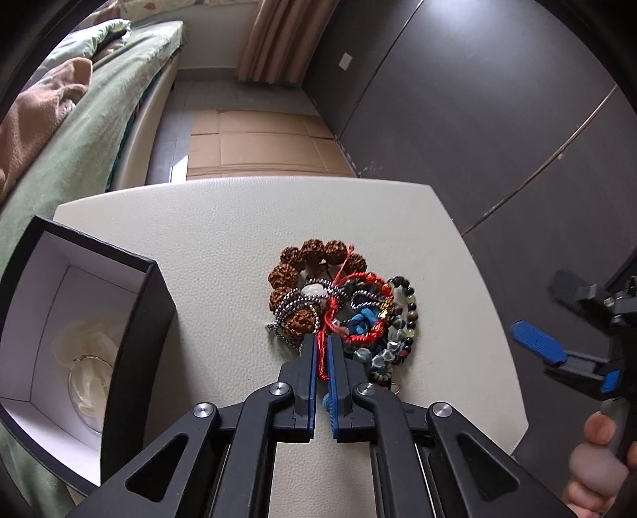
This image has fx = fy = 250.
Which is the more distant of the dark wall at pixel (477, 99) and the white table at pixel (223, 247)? dark wall
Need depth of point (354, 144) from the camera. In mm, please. 945
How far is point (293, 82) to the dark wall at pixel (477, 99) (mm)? 1195
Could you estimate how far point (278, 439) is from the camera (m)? 0.065
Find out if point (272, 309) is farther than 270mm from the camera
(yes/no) No.
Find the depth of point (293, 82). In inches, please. 45.8
